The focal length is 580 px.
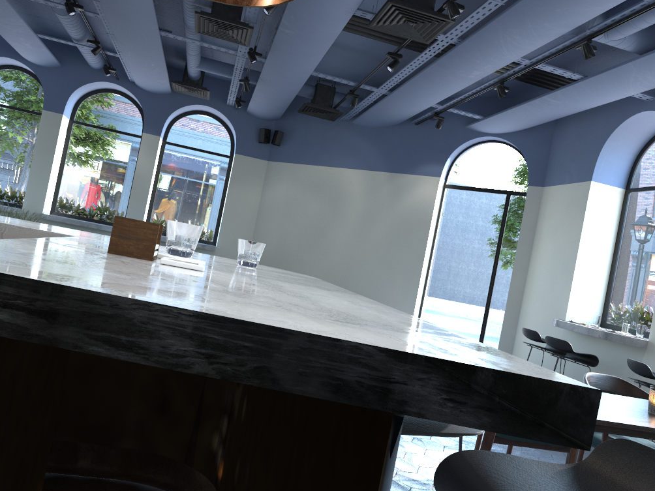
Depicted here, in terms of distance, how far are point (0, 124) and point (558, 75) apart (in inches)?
349

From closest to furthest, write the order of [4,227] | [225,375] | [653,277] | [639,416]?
1. [225,375]
2. [4,227]
3. [639,416]
4. [653,277]

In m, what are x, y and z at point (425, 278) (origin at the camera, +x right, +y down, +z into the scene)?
(1.47, 0.49, 8.71)

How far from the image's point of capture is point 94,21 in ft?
27.6

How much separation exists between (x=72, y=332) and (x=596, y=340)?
6.37 m

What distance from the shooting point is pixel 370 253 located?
906cm

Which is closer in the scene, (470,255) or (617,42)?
(617,42)

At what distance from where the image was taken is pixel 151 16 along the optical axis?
640 centimetres

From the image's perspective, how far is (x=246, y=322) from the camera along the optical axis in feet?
4.27

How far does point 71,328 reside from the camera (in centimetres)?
87

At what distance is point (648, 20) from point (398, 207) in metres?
4.72

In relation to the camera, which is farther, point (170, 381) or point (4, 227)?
point (170, 381)

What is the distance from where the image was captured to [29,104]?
393 inches

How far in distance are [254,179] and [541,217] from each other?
4981 mm

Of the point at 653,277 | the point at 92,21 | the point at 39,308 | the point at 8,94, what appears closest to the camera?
the point at 39,308

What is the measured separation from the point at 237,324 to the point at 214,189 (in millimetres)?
9696

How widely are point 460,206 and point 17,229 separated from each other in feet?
23.9

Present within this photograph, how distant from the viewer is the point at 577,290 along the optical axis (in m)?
6.84

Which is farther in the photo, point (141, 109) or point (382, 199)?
point (141, 109)

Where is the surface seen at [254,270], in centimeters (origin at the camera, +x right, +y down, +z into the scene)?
(-27, 9, 212)

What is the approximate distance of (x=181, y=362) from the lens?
79 centimetres

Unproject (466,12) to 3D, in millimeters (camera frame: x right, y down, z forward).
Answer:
(1404, -2365, 5847)

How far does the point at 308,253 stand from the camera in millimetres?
9682
